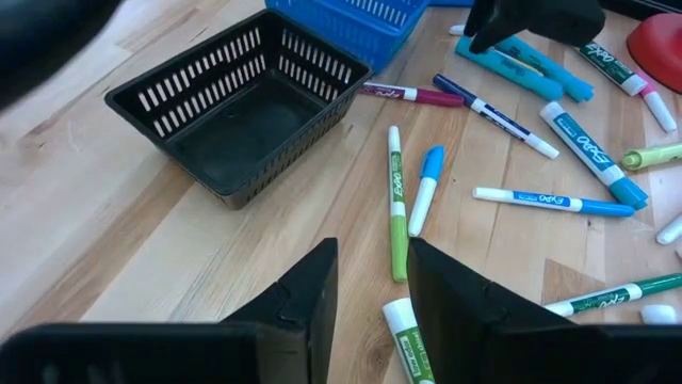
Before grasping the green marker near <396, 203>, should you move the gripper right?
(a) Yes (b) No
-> (a)
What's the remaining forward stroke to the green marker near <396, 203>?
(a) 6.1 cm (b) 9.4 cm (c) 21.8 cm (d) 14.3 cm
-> (d)
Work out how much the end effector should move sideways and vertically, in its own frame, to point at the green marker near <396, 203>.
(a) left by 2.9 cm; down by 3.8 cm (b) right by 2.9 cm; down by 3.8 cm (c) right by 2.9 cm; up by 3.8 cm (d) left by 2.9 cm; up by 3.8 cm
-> (b)
